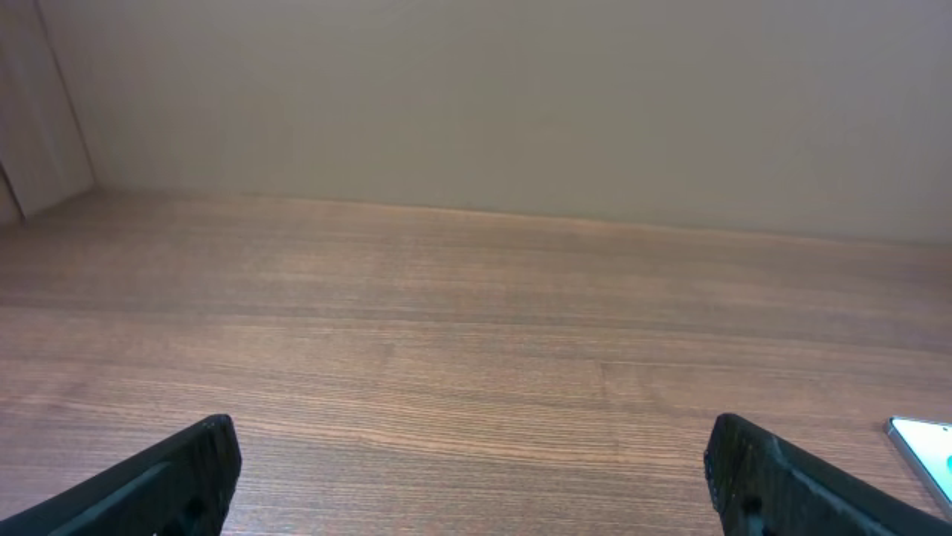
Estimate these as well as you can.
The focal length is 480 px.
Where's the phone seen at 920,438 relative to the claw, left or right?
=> right
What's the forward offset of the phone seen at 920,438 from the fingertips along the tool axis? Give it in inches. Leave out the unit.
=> 6.8
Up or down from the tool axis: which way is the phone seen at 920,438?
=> down
